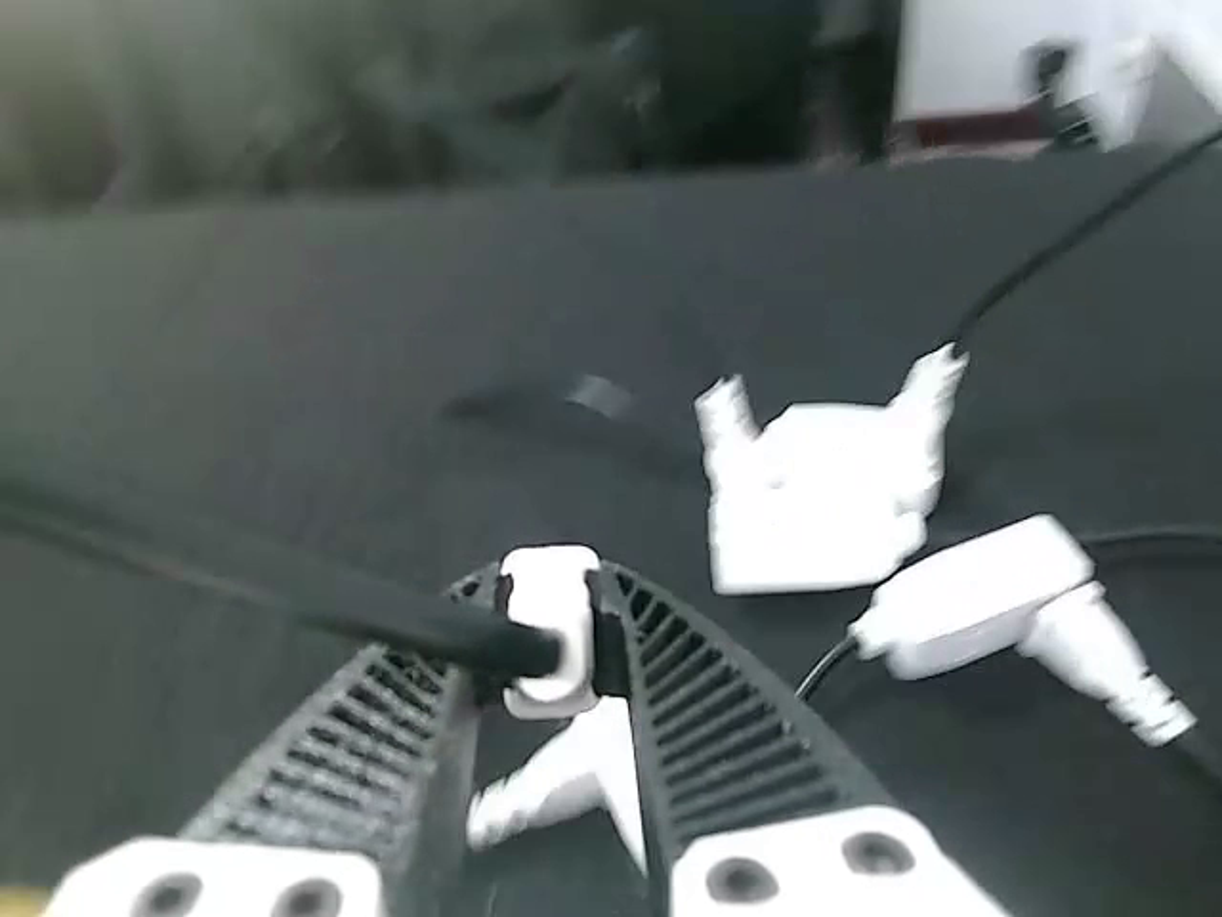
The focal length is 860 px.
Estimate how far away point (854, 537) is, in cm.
25.4
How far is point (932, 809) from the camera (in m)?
0.21
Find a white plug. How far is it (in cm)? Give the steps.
Pixel: (821, 497)
Endpoints: (710, 485), (942, 462)
Apparent size = √((942 - 710)² + (485 - 462)²) = 233 px
True size ≈ 7.1 cm
Depth = focal length × true size / apparent size = 860 × 7.1 / 233 = 26.2 cm
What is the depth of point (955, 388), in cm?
28.6
